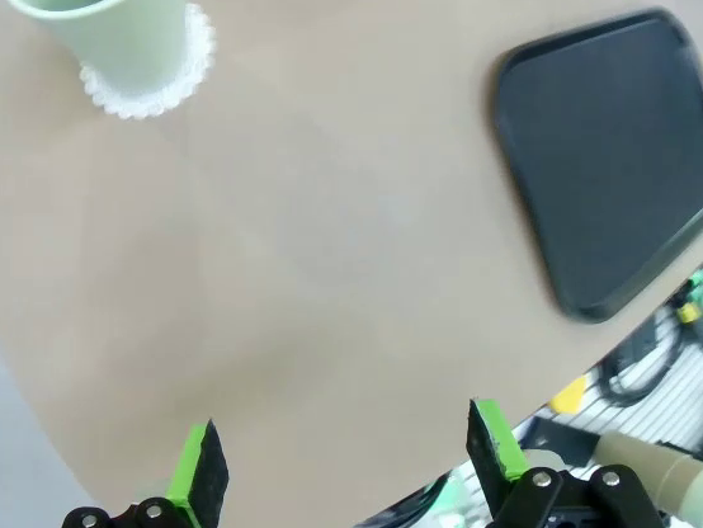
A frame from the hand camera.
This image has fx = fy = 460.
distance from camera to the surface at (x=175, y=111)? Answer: 290 mm
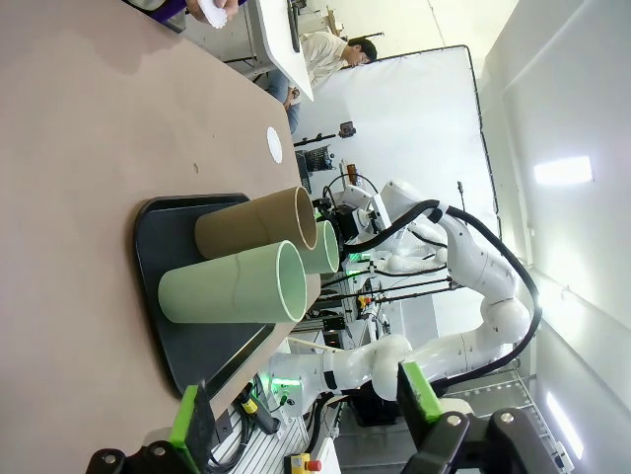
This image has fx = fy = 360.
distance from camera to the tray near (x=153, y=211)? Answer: 398 mm
